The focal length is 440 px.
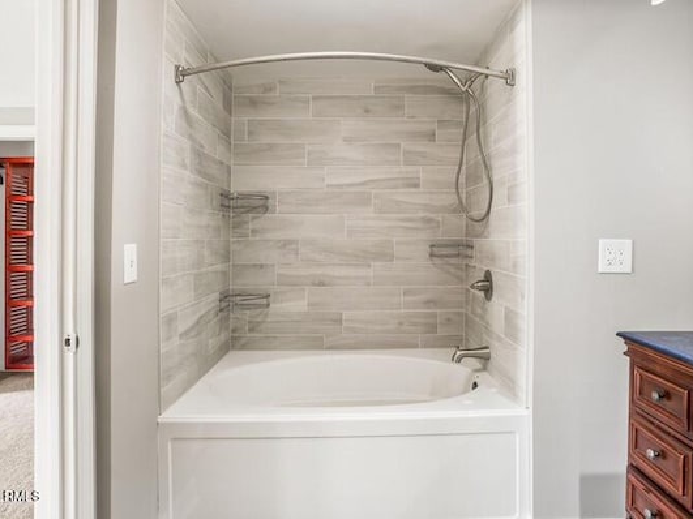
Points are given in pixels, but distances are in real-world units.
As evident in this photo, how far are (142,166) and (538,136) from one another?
4.92ft

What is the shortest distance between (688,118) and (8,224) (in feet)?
8.45

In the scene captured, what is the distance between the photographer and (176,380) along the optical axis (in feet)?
6.33

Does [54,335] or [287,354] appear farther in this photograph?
[287,354]

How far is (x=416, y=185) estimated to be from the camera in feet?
8.92

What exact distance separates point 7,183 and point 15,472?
43.4 inches

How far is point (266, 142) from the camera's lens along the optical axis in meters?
2.74

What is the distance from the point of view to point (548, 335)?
1.74 metres

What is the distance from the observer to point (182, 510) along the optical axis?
1.73m

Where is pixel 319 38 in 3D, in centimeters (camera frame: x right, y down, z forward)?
(-14, -114, 229)

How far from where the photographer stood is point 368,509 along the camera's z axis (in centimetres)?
172

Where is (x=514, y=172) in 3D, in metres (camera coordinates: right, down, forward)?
(0.73, -0.37, 1.88)

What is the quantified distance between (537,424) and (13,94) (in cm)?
232

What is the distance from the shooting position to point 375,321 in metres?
2.76

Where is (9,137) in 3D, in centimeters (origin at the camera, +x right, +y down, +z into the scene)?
(-115, -42, 157)

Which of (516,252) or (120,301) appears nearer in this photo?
(120,301)

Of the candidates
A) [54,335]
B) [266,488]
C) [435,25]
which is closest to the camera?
[54,335]

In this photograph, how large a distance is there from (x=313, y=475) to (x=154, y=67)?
1675mm

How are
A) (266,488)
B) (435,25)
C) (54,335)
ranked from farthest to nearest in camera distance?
(435,25), (266,488), (54,335)

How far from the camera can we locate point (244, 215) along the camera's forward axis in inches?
109

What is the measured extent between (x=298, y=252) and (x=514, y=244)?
1.34 meters

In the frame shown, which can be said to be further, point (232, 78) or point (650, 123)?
point (232, 78)

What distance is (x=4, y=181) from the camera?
1.60 meters
